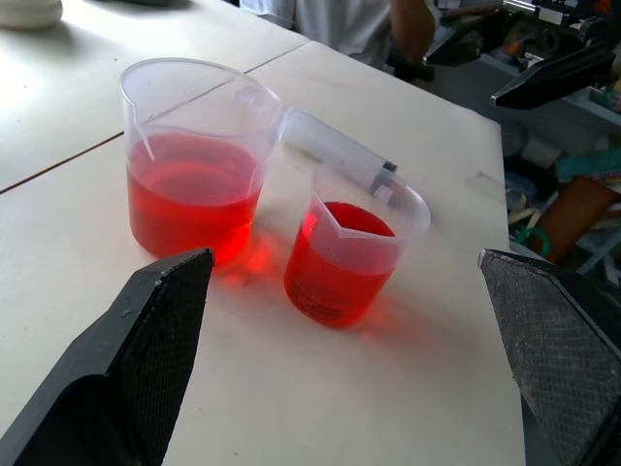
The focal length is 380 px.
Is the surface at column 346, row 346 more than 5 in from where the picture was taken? Yes
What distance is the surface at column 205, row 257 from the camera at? Approx. 3.9 in
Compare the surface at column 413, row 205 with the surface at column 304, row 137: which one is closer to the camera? The surface at column 413, row 205
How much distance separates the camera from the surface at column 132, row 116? Approx. 7.7 in
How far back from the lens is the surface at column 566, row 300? Approx. 2.6 in
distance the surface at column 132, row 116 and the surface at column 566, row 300 Approx. 7.9 in
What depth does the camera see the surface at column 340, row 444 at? Approx. 7.9 in
